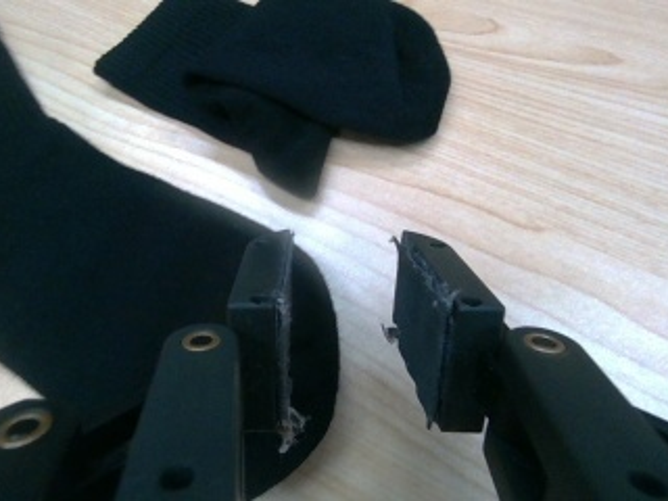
Checking the surface at (435, 155) against the surface at (122, 280), the farther from the camera turns out to be the surface at (435, 155).
The folded sock at (297, 72) sits 17.1 cm from the camera.
In camera coordinates, the surface at (541, 151) has a depth of 17.6 cm.
Along the camera's viewing axis, the surface at (59, 412) is 5.5 cm out.
Depth-wise, of the surface at (224, 182) and the surface at (618, 462), the nearer is the surface at (618, 462).
The distance between the camera and the surface at (401, 391) comes out to 13.4 cm.
